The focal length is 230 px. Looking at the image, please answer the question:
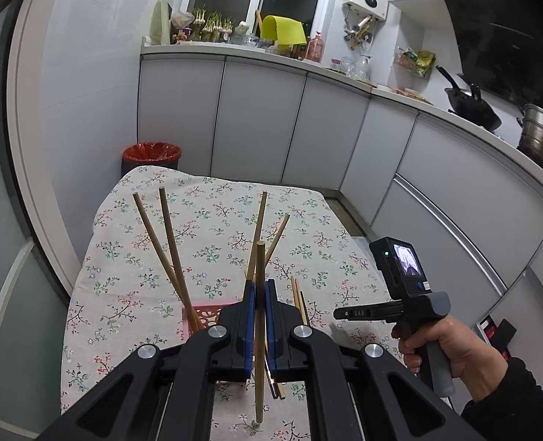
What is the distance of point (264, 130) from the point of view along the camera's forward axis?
1096mm

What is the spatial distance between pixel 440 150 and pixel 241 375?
3.240 ft

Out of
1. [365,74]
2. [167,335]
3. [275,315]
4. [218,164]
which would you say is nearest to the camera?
[275,315]

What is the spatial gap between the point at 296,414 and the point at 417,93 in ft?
6.107

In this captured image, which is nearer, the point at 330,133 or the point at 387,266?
the point at 387,266

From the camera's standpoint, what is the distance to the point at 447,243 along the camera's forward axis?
66.6 centimetres

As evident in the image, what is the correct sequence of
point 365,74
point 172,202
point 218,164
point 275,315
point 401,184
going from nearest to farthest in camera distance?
point 275,315, point 172,202, point 401,184, point 218,164, point 365,74

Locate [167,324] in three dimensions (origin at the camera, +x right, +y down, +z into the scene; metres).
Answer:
(-0.155, 0.155, 0.289)

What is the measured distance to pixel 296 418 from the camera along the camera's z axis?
0.209 metres

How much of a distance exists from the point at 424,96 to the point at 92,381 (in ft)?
6.604

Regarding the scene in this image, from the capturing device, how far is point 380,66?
1254mm

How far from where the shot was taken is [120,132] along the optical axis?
2.370ft

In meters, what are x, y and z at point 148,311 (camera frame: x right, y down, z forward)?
(-0.191, 0.140, 0.295)

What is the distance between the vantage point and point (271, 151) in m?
1.173

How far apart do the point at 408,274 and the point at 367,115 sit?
117.3 cm

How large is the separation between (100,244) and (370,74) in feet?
6.231

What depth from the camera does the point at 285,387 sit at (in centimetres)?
24.8

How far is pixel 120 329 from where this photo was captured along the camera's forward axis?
0.831 ft

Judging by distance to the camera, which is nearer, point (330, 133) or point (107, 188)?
point (107, 188)

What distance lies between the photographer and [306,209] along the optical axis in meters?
0.637

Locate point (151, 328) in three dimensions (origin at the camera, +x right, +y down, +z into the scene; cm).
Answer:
(-17.7, 15.9, 27.4)

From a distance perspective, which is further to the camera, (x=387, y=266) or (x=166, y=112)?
(x=166, y=112)

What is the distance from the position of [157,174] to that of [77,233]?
301 mm
